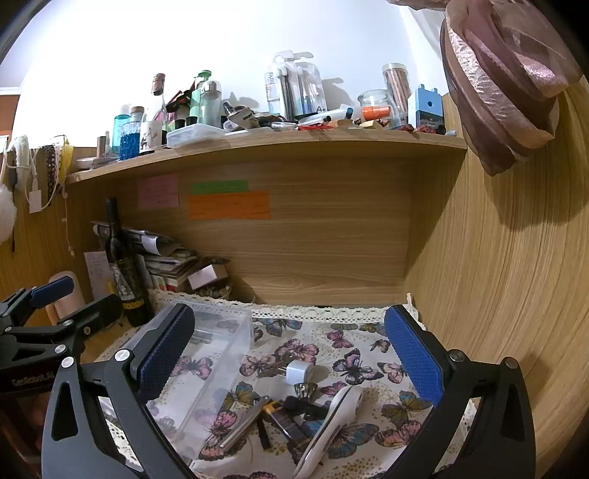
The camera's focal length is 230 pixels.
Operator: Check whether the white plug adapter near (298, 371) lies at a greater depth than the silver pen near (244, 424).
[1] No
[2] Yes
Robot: [2]
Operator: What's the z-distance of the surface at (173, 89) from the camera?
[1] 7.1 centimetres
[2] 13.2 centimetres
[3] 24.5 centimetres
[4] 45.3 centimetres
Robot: [4]
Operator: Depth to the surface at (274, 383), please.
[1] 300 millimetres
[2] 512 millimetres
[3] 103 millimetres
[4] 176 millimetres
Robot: [1]
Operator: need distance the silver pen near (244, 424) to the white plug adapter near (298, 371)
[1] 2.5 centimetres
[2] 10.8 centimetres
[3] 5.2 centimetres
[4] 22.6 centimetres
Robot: [2]
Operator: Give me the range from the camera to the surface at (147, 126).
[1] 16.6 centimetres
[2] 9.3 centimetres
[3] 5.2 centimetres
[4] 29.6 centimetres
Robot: [4]
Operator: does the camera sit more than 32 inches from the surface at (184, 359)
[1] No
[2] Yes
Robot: [1]
